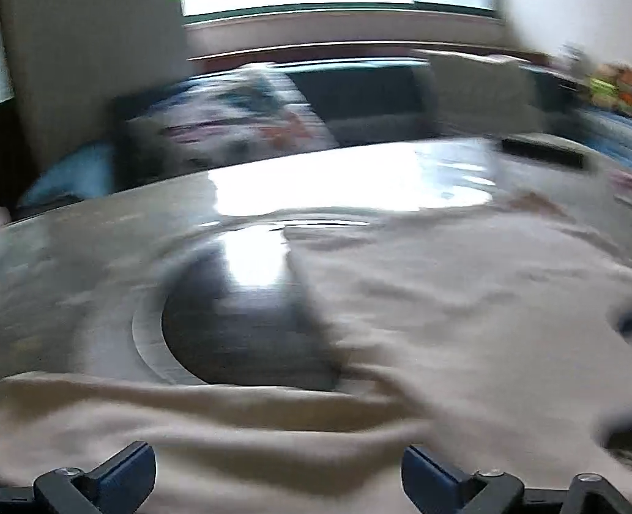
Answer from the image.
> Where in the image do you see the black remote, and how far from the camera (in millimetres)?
(543, 151), 628 millimetres
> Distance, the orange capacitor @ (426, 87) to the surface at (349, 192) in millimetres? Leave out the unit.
Not visible
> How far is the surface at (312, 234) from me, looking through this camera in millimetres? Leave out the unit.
395
